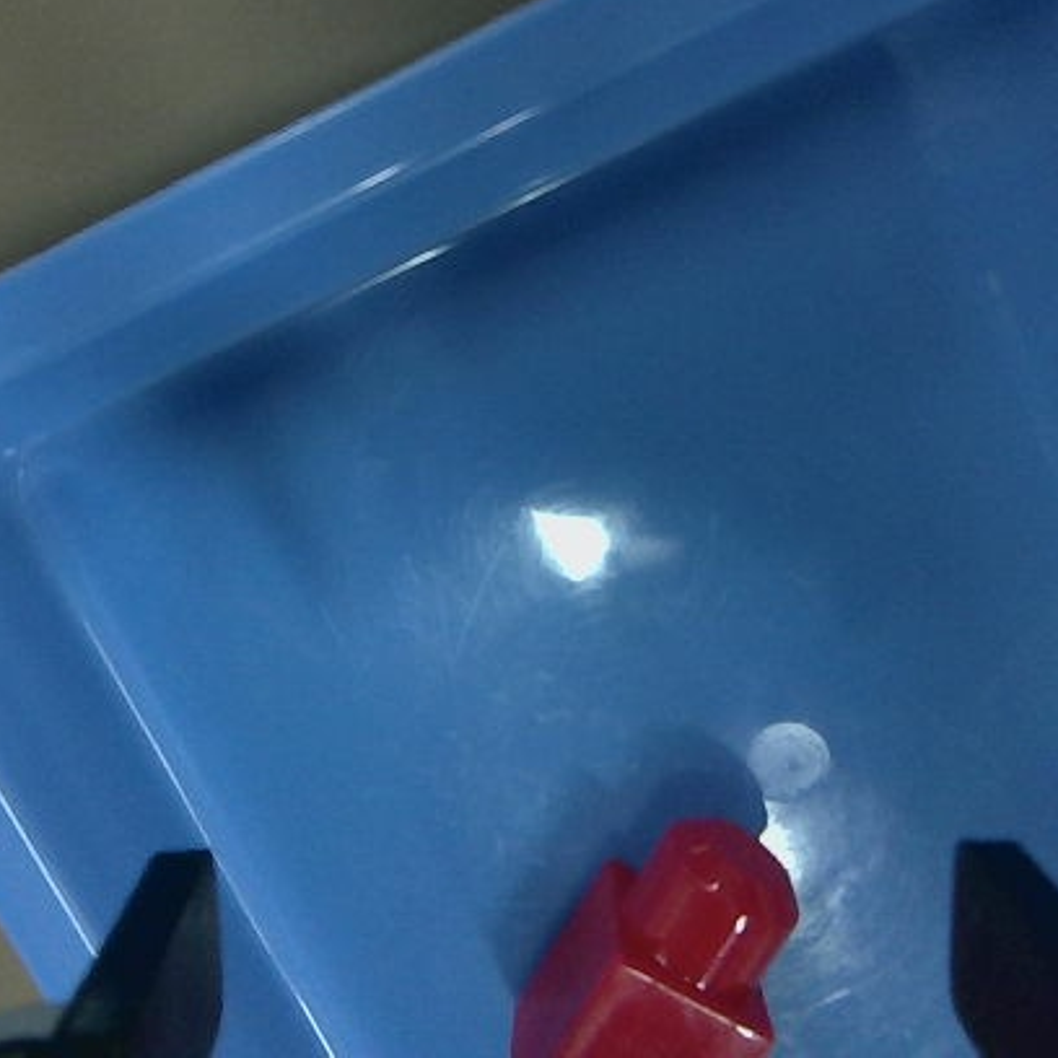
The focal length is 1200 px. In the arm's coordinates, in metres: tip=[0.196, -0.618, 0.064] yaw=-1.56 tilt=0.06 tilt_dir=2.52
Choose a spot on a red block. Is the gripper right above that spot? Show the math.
Red block: at (665, 952)
Spot straight below the gripper: (566, 696)
Gap right in the picture ≈ 0.016 m
Gap up in the picture ≈ -0.036 m
Picture right, in the arm's axes = (cos(yaw), sin(yaw)) = (cos(-1.56), sin(-1.56)) = (0.011, -1.000)
Picture up, in the arm's axes = (-sin(yaw), cos(yaw)) = (1.000, 0.011)
Move = gap right * picture right + gap up * picture up = 0.016 * (0.011, -1.000) + (-0.036) * (1.000, 0.011) = (-0.036, -0.016) m
Target = tip + move = (0.196, -0.618) + (-0.036, -0.016) = (0.160, -0.634) m
Length of the move = sqrt((-0.036)^2 + (-0.016)^2) = 0.039 m
Lined up (within 0.02 m)? 0.039 >= 0.02, so no
